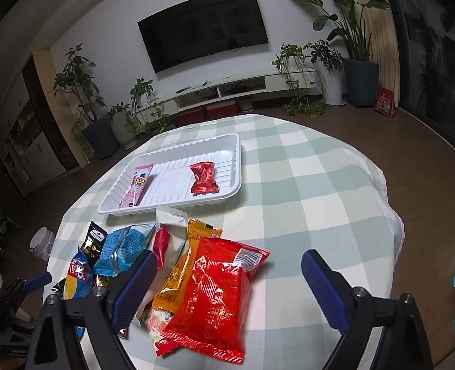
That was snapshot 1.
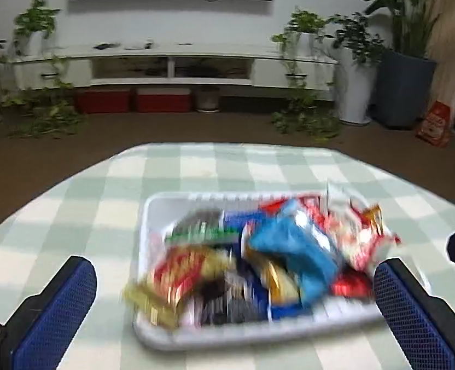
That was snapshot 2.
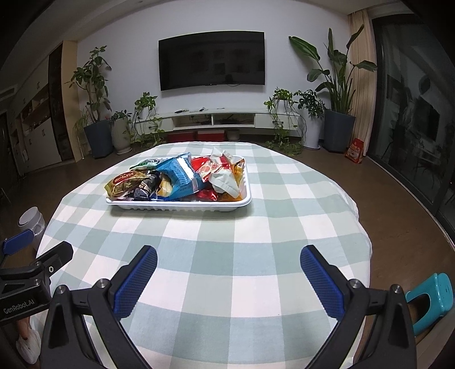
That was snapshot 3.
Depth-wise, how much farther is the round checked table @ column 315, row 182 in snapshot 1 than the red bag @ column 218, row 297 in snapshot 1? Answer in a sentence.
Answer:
It's 0.12m farther away.
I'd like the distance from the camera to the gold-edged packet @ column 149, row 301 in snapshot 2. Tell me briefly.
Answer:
0.28m, roughly.
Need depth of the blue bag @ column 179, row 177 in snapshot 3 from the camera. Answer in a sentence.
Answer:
Its depth is about 0.30m.
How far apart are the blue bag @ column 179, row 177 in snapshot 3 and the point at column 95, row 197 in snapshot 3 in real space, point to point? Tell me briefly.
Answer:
Around 0.26m, point to point.
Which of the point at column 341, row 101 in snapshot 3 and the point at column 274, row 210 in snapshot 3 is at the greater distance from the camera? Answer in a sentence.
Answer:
The point at column 341, row 101 in snapshot 3 is the farther one.
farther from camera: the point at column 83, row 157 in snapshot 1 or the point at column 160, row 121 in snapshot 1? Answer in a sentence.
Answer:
The point at column 83, row 157 in snapshot 1 lies farther out.
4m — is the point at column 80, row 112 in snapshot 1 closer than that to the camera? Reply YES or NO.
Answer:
YES
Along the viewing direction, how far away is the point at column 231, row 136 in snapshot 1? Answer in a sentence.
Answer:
The camera is 0.40m from the point at column 231, row 136 in snapshot 1.
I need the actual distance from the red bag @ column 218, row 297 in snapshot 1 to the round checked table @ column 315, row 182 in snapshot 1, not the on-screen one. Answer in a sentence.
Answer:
The distance is about 0.21m.
